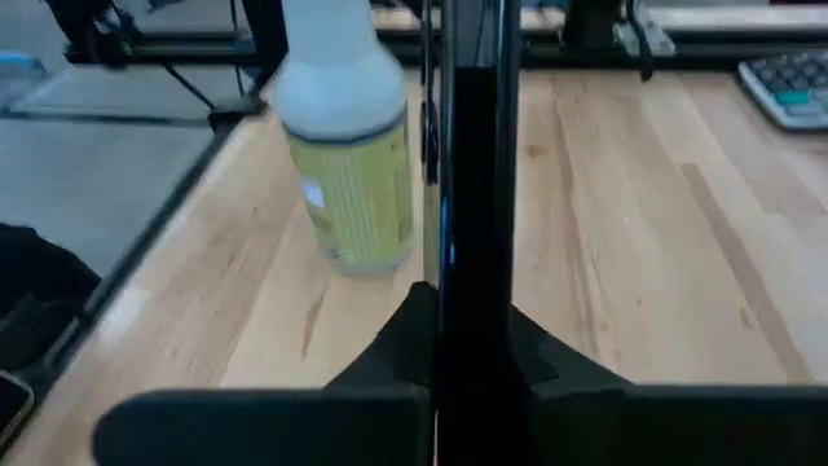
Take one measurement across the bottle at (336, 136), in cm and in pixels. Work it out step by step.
Real size: about 6.0 cm
Endpoints: (288, 139), (406, 133)
Apparent size = sqrt((406 - 288)^2 + (139 - 133)^2) = 118 px
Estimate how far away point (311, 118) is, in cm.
19.4
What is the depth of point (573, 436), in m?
0.04
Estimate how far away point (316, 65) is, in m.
0.19
